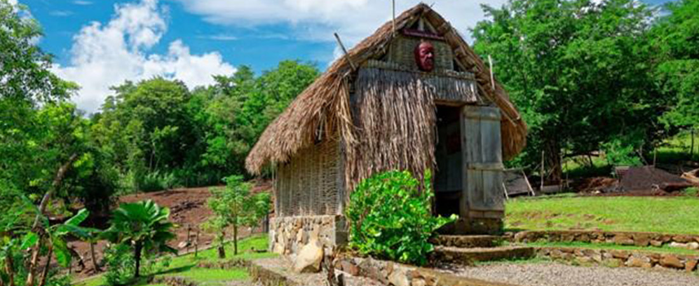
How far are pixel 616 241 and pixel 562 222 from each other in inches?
146

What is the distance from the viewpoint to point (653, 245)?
838 cm

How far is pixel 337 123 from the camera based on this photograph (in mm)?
8859

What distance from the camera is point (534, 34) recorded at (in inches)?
948

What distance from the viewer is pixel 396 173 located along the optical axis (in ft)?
25.5

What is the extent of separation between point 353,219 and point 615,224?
662 centimetres

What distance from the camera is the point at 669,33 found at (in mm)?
22953

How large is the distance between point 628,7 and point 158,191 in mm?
28539

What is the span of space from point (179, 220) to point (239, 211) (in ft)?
42.9

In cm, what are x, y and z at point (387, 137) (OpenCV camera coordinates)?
(63, -9, 897)

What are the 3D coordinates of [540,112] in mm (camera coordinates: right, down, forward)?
(8839, -1397, 24734)

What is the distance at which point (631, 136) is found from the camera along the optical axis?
22656 millimetres

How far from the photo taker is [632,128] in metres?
23.8

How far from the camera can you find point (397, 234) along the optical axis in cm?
703

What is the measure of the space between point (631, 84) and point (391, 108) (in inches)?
756

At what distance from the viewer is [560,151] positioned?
2583cm

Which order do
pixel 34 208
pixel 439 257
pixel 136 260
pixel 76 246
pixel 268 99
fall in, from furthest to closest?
pixel 268 99, pixel 76 246, pixel 136 260, pixel 439 257, pixel 34 208

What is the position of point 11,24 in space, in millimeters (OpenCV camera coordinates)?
(-8173, -2868, 12930)

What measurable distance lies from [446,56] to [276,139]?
3.56 meters

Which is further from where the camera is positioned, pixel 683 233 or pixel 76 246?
pixel 76 246

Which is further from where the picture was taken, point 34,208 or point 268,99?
point 268,99

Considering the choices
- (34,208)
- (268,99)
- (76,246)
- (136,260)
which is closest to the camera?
(34,208)

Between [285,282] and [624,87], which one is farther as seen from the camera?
[624,87]
